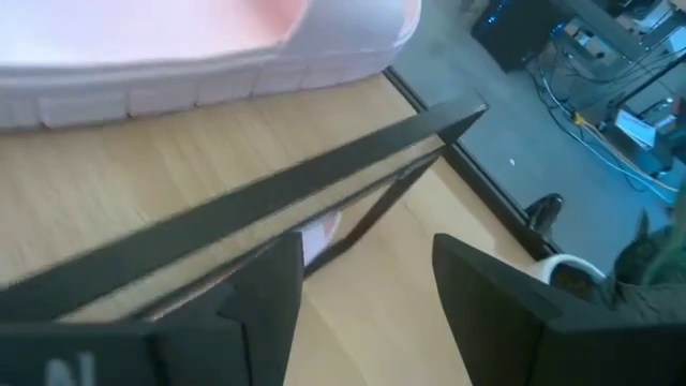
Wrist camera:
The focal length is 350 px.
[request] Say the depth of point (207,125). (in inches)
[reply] That's 5.5 inches.
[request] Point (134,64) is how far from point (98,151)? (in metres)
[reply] approx 0.032 metres
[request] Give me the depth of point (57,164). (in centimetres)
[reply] The camera is 10.9 centimetres from point (57,164).
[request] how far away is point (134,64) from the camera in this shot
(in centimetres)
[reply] Roughly 11.3 centimetres.
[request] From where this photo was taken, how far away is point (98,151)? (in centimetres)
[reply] Roughly 11.6 centimetres from the viewpoint.
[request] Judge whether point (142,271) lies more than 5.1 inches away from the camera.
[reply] No
